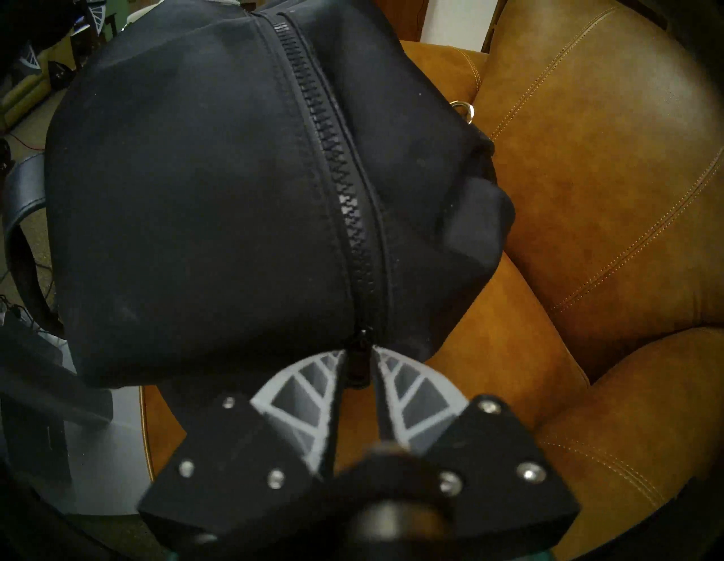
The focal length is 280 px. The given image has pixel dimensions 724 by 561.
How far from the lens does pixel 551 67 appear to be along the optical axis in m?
0.35

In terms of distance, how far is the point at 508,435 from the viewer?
0.06 metres

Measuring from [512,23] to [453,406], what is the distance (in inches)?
27.18

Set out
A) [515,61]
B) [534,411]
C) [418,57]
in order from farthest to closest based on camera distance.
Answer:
[418,57]
[515,61]
[534,411]

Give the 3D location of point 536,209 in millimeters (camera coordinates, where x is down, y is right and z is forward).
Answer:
(-99, 271, 393)

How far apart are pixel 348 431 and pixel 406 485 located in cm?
22.2

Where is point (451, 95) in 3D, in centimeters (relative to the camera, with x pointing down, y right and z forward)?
(-35.0, 18.2, 49.9)

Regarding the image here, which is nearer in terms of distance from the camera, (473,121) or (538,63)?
(538,63)

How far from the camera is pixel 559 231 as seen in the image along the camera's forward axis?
366 millimetres

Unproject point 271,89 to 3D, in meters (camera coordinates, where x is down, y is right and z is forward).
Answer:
(-0.077, -0.036, 0.106)

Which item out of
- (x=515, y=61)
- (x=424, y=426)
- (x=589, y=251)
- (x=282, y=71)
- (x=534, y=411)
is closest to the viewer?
(x=424, y=426)

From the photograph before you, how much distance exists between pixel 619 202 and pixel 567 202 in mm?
70

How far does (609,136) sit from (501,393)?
364 mm

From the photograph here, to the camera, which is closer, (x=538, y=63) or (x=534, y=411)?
(x=534, y=411)

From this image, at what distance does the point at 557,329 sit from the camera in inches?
14.97

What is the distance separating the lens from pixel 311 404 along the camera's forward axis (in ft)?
0.27

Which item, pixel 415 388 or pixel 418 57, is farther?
pixel 418 57

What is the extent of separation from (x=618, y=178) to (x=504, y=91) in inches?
9.82

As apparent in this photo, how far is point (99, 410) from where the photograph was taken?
1.663 ft

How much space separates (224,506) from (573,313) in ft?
1.51

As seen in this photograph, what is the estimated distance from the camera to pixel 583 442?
18.6 cm

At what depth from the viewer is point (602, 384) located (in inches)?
10.33

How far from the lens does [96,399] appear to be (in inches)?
20.01
